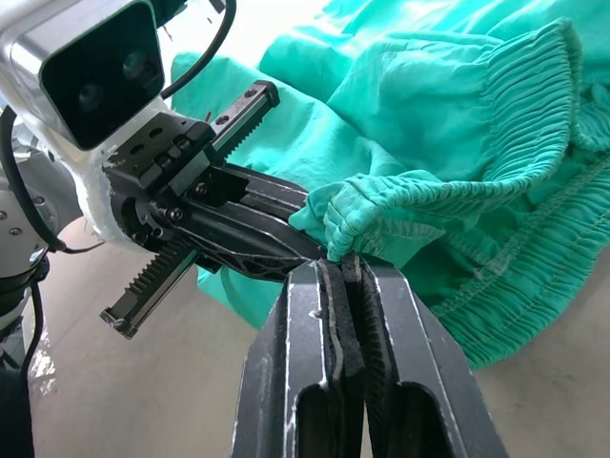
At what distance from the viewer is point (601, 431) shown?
102mm

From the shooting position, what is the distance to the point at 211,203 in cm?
14.9

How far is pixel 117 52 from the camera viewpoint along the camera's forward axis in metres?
0.115

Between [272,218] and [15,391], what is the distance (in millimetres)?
307

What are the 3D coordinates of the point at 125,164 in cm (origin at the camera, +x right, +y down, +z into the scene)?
(-6.6, -2.4, 13.6)

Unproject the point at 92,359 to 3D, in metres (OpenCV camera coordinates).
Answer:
(-0.169, 0.104, 0.293)

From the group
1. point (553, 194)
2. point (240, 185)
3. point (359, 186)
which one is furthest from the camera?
point (240, 185)

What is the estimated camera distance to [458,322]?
11.8 cm

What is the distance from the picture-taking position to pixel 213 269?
156 millimetres

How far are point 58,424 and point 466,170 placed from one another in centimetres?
32.9

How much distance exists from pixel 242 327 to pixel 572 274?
0.515ft

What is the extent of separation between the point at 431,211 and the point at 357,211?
0.084ft

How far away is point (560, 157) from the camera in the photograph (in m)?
0.111

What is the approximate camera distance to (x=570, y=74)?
114 mm

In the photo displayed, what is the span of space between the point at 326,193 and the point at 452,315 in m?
0.057

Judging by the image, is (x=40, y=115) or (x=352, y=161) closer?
(x=40, y=115)

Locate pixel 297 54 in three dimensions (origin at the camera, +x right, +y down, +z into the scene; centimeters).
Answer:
(-0.5, -12.7, 26.7)

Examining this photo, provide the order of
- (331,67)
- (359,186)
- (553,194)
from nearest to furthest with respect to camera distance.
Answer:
1. (359,186)
2. (553,194)
3. (331,67)

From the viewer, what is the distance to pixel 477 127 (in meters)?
0.133

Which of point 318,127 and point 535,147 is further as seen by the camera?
point 318,127

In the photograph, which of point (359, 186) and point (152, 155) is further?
point (152, 155)

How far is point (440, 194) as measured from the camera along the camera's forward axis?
97 mm

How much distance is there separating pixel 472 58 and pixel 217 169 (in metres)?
0.107
